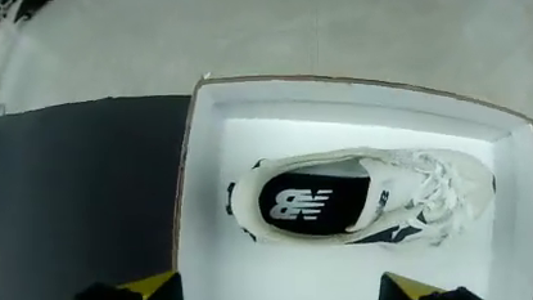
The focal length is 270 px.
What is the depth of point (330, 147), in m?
0.307
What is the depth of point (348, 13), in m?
1.181
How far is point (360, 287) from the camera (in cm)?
28.7
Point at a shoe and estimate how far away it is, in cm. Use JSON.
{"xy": [287, 213], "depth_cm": 25.8}
